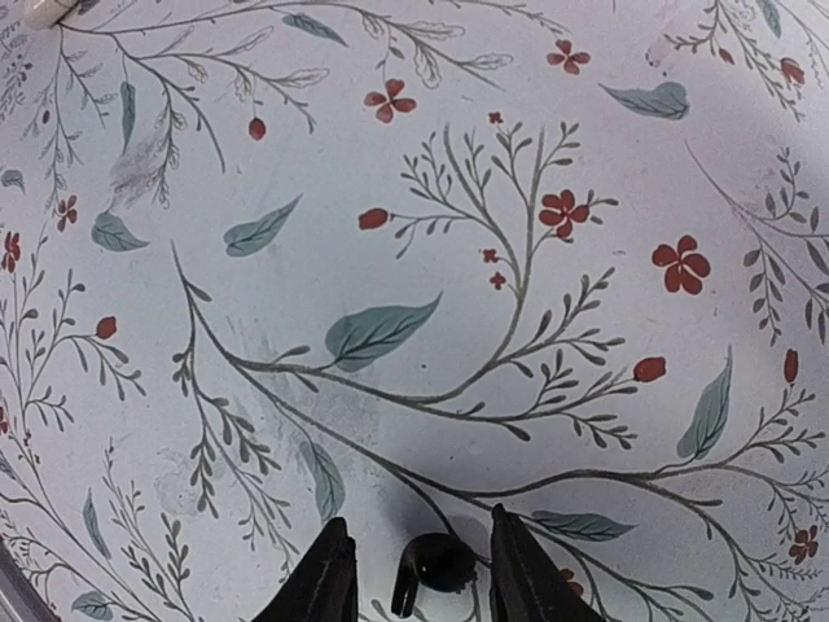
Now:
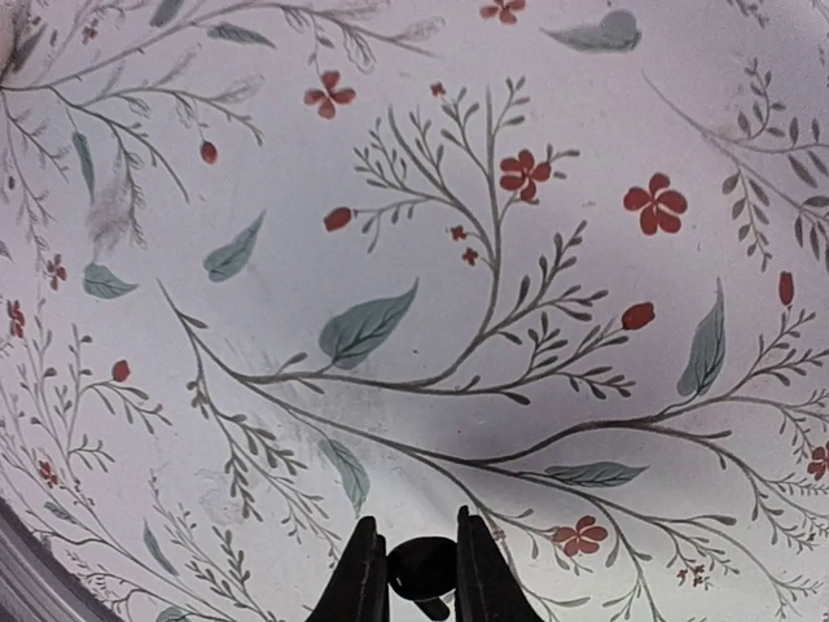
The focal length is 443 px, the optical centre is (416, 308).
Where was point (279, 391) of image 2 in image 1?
[270, 382]
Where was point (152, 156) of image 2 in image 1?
[198, 120]
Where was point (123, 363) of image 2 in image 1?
[111, 320]
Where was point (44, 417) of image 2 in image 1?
[12, 360]
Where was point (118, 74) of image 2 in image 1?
[184, 37]
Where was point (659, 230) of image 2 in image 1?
[681, 289]
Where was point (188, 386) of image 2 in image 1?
[174, 358]
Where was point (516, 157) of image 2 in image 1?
[558, 195]
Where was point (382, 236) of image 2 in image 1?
[414, 244]
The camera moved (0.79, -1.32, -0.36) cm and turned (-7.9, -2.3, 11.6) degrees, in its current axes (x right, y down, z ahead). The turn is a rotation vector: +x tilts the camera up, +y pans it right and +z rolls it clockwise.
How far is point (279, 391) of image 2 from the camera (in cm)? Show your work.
In image 1: (270, 382)
Lens distortion: small
With the camera's turn undone = (270, 382) rotated by (7.9, 2.3, -11.6) degrees = (303, 345)
Shift in y = 345 - 391 = -46 px
Pixels from centre = 345 - 308 = 37 px
Depth = (focal length × move down - pixels from centre × move ahead) / shift = (443 × (-1.32) - 37 × (-0.36)) / (-46) = (-584.76 - (-13.32)) / (-46) = -571.44 / (-46) = 12.4 cm
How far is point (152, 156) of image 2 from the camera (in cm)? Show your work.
In image 1: (198, 120)
Lens distortion: too large to triangulate
Depth ≈ 12.4 cm
